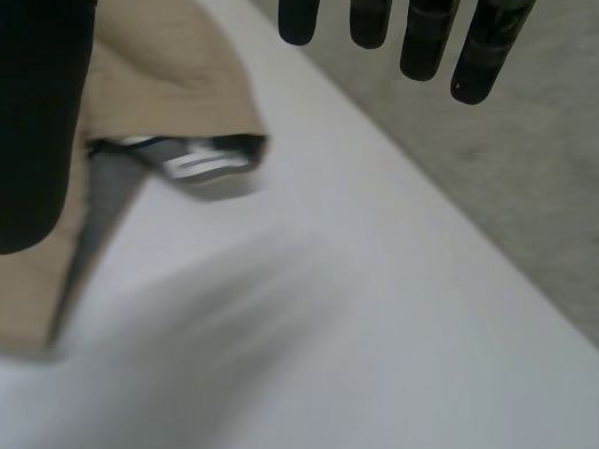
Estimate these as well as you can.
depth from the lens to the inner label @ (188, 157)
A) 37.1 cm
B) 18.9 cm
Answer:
A
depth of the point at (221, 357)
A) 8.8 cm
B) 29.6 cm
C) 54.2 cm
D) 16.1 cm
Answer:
B
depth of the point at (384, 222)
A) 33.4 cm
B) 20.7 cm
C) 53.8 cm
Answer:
C
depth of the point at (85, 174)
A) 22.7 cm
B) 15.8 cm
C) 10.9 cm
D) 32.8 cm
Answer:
D
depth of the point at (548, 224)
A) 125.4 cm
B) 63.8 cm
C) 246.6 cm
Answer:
B
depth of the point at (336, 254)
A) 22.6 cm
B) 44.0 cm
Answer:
B
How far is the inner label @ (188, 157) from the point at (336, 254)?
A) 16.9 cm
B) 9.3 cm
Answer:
A
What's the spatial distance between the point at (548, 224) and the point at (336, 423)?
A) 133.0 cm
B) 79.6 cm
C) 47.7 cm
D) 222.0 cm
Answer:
C
